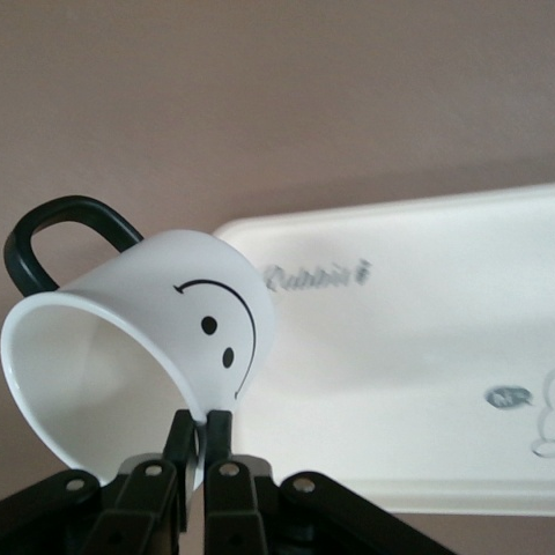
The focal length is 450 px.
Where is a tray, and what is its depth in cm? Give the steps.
Pixel: (428, 376)
Edges: (405, 202), (405, 511)
Size in the image = 511 − 202 = 309 px
Real size ≈ 22.1 cm
Depth = focal length × real size / size in the image = 450 × 22.1 / 309 = 32.2 cm
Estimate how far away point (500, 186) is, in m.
0.287
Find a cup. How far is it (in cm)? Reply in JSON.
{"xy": [161, 332], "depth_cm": 14.2}
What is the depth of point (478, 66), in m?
0.280
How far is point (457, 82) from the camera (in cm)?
28.4
